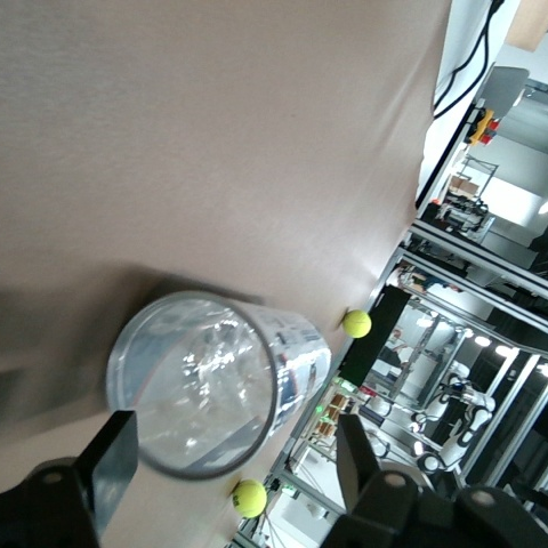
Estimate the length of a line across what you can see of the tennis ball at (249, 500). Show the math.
Physical size ≈ 6.4 cm
Edges: (249, 480), (249, 517)
Apparent size = 517 - 480 = 37 px
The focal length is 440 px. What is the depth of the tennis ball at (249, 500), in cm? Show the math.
Distance from the camera = focal length × physical size / apparent size = 440 × 6.4 / 37 = 76.1 cm
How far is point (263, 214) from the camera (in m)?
0.264
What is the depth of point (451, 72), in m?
0.669
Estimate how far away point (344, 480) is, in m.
0.138
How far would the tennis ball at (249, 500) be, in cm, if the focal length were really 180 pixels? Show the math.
Distance from the camera = focal length × physical size / apparent size = 180 × 6.4 / 37 = 31.1 cm
